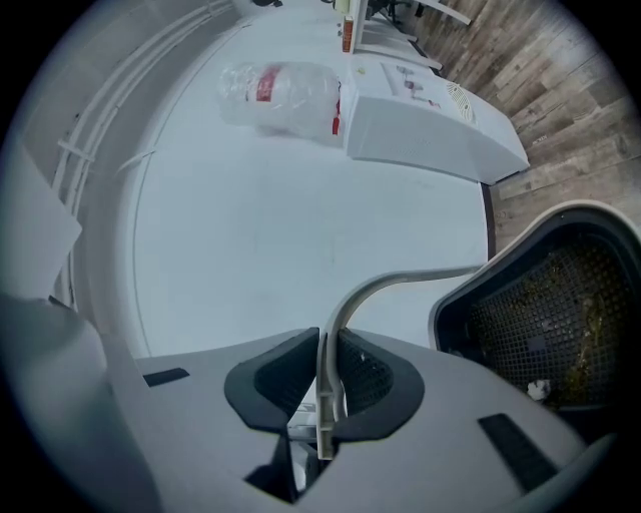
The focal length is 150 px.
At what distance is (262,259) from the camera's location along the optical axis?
501 millimetres

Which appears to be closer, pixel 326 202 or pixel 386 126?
pixel 386 126

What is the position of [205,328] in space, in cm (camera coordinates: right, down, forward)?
(-48.1, 28.9, 48.0)

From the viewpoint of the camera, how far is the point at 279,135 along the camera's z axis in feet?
1.721

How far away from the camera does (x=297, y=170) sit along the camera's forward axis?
52.1 cm

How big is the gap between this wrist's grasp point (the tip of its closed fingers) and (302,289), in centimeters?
40.3

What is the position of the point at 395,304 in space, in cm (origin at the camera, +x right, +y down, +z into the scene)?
(24.4, 17.1, 49.6)

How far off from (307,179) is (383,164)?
30.2 centimetres

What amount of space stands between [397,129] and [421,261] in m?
0.448

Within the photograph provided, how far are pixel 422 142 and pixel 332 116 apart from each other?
301 mm

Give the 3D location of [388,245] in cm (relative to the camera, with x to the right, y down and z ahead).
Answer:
(22.0, -3.5, 51.4)

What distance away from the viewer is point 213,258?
19.52 inches

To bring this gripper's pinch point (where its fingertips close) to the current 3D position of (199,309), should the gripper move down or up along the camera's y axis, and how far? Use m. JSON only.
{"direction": "down", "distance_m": 0.159}

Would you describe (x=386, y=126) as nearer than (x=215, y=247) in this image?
Yes

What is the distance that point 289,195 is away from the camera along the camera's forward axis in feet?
1.693

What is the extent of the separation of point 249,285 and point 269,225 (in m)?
0.220

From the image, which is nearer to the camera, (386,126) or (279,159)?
(386,126)

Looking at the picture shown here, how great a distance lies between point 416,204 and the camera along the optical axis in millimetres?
525

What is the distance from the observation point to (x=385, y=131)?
1.164 ft

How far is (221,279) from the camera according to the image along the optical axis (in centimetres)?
49.3

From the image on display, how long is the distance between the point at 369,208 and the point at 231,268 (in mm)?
539

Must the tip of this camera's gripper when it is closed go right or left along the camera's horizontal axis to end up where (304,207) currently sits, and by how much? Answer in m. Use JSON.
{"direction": "left", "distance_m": 0.067}

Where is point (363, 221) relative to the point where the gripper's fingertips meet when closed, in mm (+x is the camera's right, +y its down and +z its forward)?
(137, -172, 410)

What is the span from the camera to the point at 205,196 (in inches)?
19.94

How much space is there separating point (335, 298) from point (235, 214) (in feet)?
1.544
